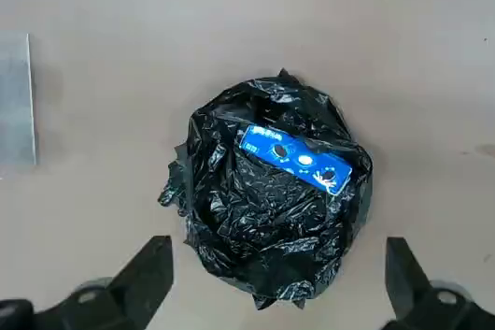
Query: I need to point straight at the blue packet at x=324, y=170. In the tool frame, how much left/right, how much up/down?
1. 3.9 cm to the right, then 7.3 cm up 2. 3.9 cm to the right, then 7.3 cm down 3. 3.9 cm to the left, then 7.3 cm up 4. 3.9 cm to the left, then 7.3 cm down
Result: 2
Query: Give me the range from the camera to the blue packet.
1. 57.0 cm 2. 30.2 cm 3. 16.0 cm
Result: 1
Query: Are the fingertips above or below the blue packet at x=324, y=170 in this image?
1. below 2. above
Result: 1
